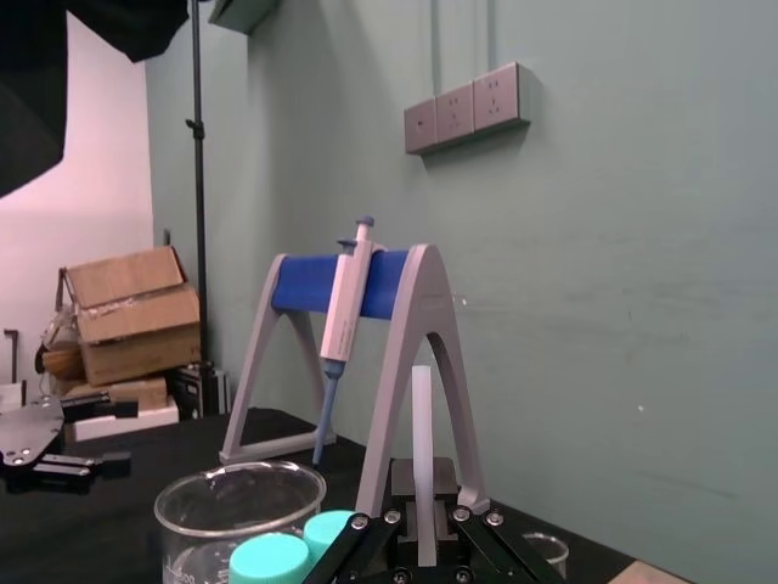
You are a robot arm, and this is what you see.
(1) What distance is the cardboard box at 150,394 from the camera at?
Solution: 1670 mm
